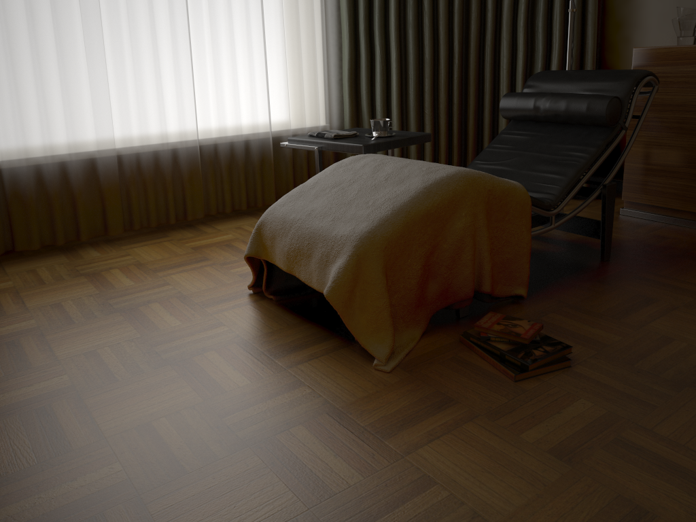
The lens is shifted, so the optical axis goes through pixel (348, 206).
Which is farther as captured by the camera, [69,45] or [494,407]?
[69,45]

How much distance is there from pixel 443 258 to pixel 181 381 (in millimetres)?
893

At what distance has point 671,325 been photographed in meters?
1.97

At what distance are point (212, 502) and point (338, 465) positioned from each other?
28 centimetres

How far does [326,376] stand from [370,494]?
50 cm

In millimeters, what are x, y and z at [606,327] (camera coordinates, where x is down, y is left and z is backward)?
(397, -849, -1970)

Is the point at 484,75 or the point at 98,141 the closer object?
the point at 98,141

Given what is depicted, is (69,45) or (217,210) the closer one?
(69,45)

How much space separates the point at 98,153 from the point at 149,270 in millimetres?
747

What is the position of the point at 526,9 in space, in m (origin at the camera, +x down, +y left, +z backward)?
(-1.16, -1.05, -3.53)

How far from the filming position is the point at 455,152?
3.80 metres

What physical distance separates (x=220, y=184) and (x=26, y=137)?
104 centimetres

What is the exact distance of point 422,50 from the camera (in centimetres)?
371

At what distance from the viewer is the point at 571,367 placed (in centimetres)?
173

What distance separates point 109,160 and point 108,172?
6 centimetres

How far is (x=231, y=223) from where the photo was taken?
11.3 ft

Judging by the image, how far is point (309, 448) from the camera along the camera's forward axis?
4.62 ft

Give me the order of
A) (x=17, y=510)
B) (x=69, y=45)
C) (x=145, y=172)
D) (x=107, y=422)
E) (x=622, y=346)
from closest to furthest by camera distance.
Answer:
1. (x=17, y=510)
2. (x=107, y=422)
3. (x=622, y=346)
4. (x=69, y=45)
5. (x=145, y=172)

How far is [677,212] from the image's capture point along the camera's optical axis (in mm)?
3094

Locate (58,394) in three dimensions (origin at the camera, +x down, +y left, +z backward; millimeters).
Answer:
(526, 810, -1682)

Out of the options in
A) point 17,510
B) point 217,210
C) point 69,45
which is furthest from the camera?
point 217,210

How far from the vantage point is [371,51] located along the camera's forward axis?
3741 mm

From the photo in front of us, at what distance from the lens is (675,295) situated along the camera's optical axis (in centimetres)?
221
